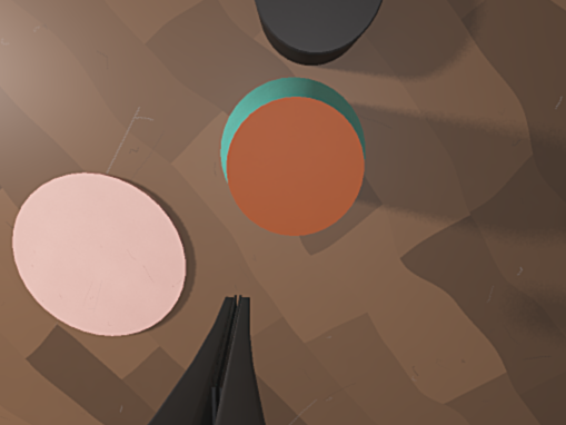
the coaster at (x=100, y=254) separation from fingertips: 4.9 inches
fingertip-nearest of the surface at (x=391, y=358), the bottle: the bottle
lateral and vertical fingertip move to the cylinder: 1.1 inches to the right; 3.9 inches up
